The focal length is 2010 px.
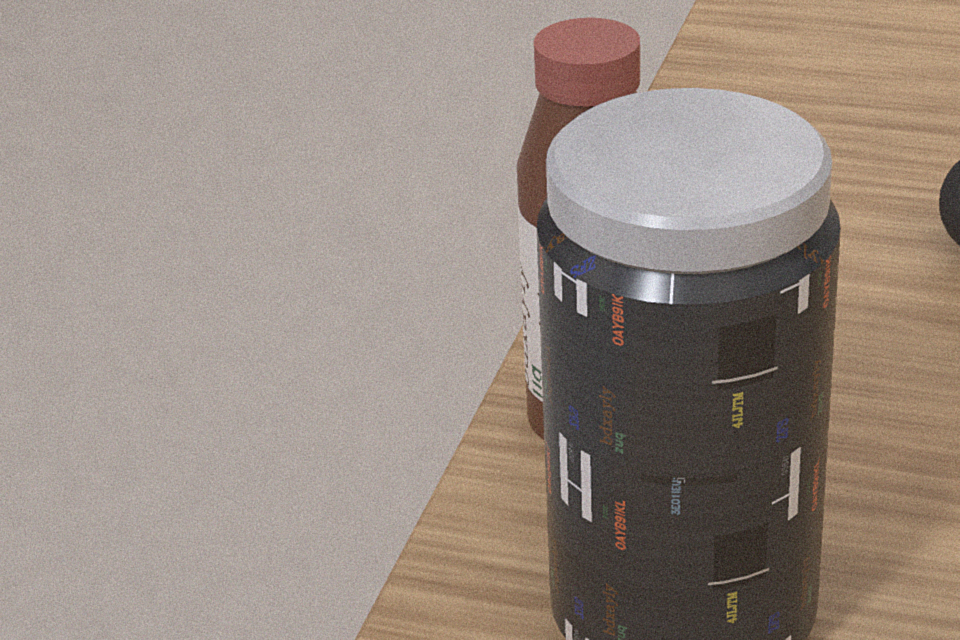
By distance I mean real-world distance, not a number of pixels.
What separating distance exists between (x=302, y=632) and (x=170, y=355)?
0.458 metres

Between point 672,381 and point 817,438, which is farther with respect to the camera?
point 817,438

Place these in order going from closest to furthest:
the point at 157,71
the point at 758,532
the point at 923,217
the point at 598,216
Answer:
the point at 598,216, the point at 758,532, the point at 923,217, the point at 157,71

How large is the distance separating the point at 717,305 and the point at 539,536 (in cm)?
15.0

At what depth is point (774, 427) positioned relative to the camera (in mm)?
484

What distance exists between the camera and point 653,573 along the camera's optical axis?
505 millimetres

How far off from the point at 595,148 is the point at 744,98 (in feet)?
0.145

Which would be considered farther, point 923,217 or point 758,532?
point 923,217

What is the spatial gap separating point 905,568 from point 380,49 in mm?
2129

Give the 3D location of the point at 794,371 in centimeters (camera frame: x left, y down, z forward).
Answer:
(-7.5, 1.2, 47.9)

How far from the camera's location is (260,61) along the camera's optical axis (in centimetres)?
262.7

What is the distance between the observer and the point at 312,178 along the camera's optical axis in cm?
236.0

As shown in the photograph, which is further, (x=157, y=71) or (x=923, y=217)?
(x=157, y=71)

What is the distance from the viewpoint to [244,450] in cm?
192.3

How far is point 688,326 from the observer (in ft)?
1.515

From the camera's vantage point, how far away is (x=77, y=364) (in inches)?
81.06

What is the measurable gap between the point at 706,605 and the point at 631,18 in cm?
222.9

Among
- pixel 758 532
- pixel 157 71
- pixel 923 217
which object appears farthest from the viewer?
pixel 157 71

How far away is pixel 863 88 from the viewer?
0.813 metres

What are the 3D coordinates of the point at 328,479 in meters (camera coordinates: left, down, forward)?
(0.142, 0.149, 1.879)

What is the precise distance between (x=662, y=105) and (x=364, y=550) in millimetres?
1328

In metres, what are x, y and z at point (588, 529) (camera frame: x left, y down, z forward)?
(-0.027, 0.053, 0.509)

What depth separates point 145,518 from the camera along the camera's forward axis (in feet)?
6.049
